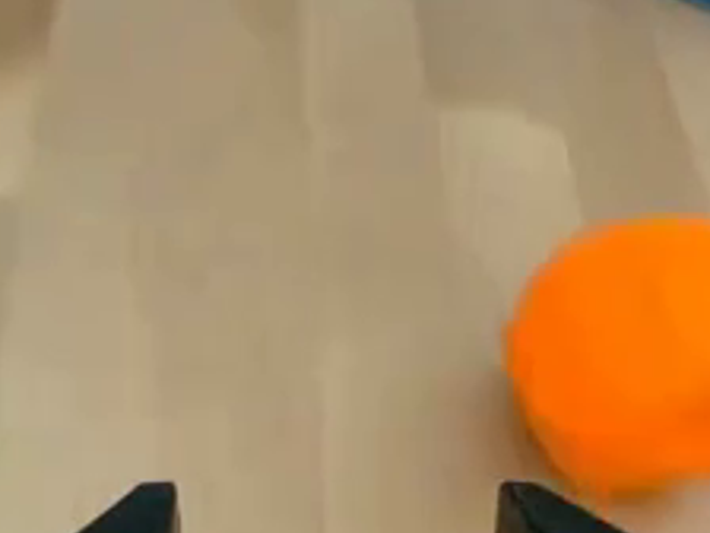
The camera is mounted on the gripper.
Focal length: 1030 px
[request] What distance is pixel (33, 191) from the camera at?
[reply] About 32.7 centimetres
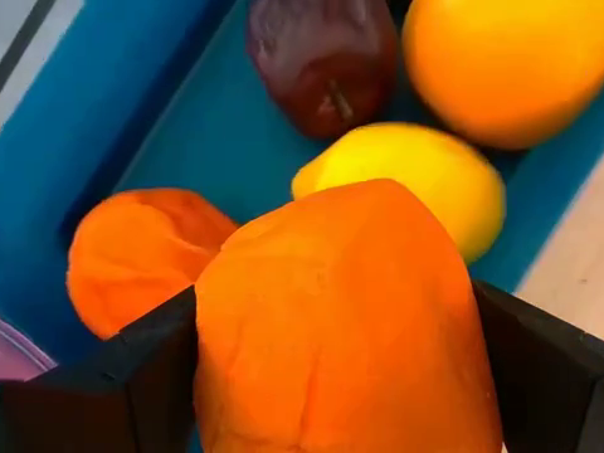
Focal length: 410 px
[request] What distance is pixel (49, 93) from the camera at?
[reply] About 16.8 centimetres
